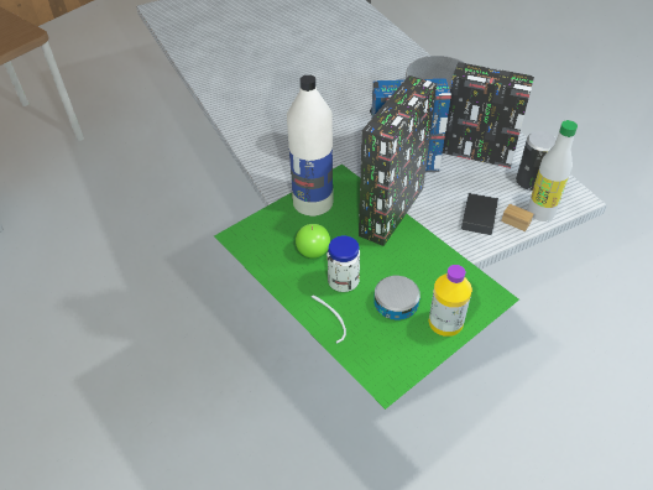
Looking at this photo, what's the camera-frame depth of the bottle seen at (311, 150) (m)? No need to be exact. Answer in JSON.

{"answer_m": 1.2}

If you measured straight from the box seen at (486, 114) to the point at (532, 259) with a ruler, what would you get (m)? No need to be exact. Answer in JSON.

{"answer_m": 0.9}

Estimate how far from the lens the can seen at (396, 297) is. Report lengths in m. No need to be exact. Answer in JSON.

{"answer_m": 1.2}

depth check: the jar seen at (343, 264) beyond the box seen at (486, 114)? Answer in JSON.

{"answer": false}

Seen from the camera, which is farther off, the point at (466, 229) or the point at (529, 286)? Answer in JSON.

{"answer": "point at (529, 286)"}

